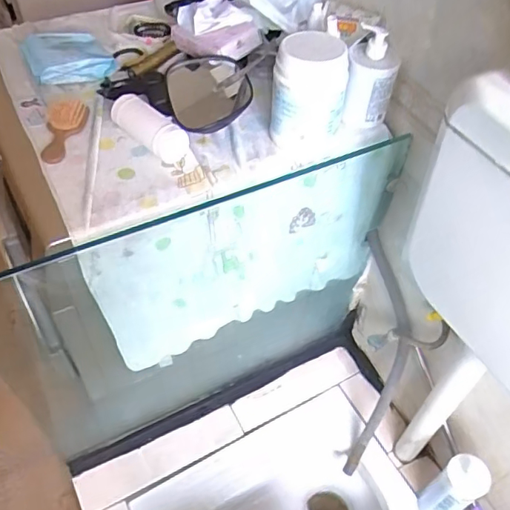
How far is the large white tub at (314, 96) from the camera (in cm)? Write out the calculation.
Opposite edges: (312, 30), (305, 144)
Real span ≈ 17.1 cm
Span in pixels = √((312 − 305)² + (144 − 30)²) = 114 px
Focal length ≈ 520 px
Depth = focal length × real span ÷ span in pixels = 520 × 17.1 ÷ 114 = 78.0 cm
